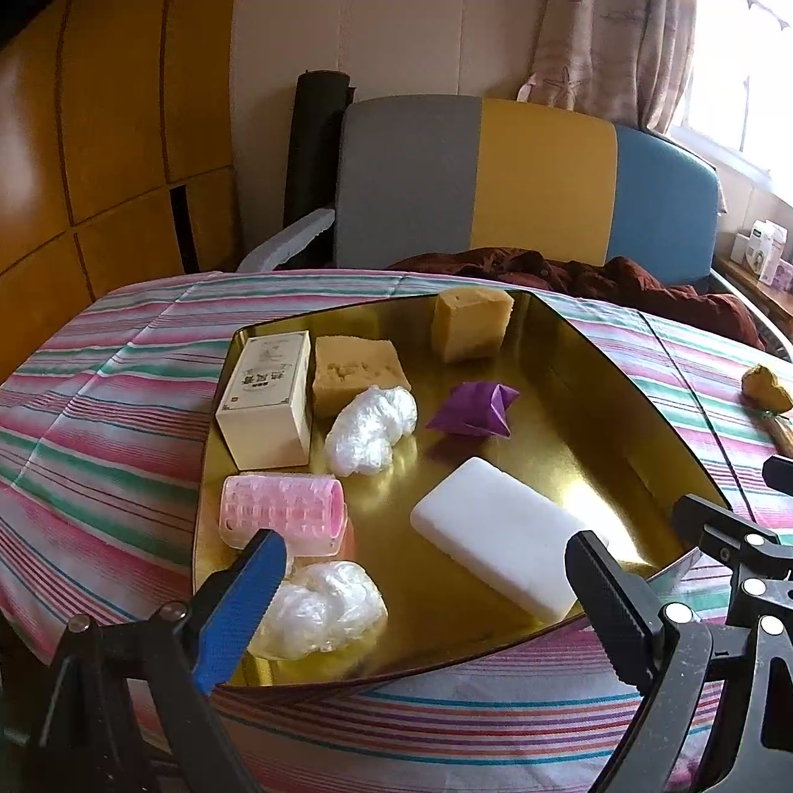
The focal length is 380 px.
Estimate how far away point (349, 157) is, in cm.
81.4
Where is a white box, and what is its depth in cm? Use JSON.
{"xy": [261, 414], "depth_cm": 20.9}
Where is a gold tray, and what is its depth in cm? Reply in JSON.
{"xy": [590, 441], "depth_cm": 26.7}
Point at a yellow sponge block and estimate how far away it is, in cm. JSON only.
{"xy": [472, 318], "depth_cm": 29.4}
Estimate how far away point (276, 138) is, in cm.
95.3
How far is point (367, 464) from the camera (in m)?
0.222
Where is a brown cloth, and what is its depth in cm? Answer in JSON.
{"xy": [621, 282], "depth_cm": 71.6}
